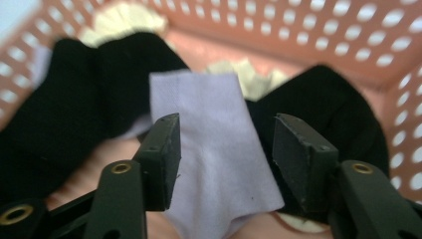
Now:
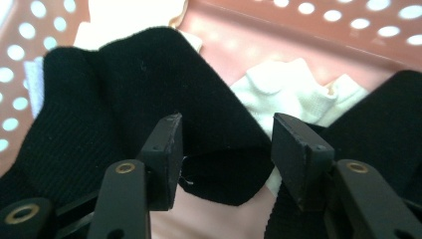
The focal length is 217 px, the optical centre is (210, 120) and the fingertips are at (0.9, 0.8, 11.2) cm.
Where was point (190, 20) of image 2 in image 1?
[170, 35]
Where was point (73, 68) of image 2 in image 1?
[74, 52]
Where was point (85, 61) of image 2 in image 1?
[85, 51]
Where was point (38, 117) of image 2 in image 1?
[38, 88]
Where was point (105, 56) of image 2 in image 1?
[101, 51]
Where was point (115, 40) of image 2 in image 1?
[112, 40]
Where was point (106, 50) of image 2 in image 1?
[104, 47]
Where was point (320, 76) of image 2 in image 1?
[261, 70]
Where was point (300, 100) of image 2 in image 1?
[244, 83]
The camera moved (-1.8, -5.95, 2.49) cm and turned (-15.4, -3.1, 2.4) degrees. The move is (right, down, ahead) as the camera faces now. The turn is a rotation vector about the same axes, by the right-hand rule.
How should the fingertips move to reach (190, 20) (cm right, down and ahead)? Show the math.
Same point in image 1: (170, 35)
Lens distortion: small
Corrected for the turn = (170, 35) rotated by (15.4, 3.1, -2.4) degrees = (171, -39)
Parallax in y = -39 - 20 = -59 px
Pixels from centre = -39 - 120 = -159 px
Depth = (focal length * move down - pixels from centre * move ahead) / parallax = (217 * (-5.95) - (-159) * 2.49) / (-59) = (-1291.15 - (-395.91)) / (-59) = -895.24 / (-59) = 15.2 cm
Right of the camera = (x - centre x) * depth / focal length = (190 - 210) * 15.2 / 217 = -1.4 cm
Down from the camera = (y - centre y) * depth / focal length = (20 - 120) * 15.2 / 217 = -7.0 cm
From the fingertips = (right, down, depth) - fingertips = (-1.4, -7.0, 15.2) - (0.9, 0.8, 11.2) = (-2.3, -7.8, 4.0) cm
If I closed now, would that point be between the fingertips? no
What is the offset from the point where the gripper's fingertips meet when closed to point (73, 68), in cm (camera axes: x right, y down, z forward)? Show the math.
Same point in image 1: (74, 52)
Lens distortion: small
Corrected for the turn = (74, 52) rotated by (15.4, 3.1, -2.4) degrees = (70, -9)
Parallax in y = -9 - 68 = -77 px
Pixels from centre = -9 - 120 = -129 px
Depth = (focal length * move down - pixels from centre * move ahead) / parallax = (217 * (-5.95) - (-129) * 2.49) / (-77) = (-1291.15 - (-321.21)) / (-77) = -969.94 / (-77) = 12.6 cm
Right of the camera = (x - centre x) * depth / focal length = (73 - 210) * 12.6 / 217 = -8.0 cm
Down from the camera = (y - centre y) * depth / focal length = (68 - 120) * 12.6 / 217 = -3.0 cm
From the fingertips = (right, down, depth) - fingertips = (-8.0, -3.0, 12.6) - (0.9, 0.8, 11.2) = (-8.9, -3.8, 1.4) cm
If I closed now, would that point be between the fingertips? no
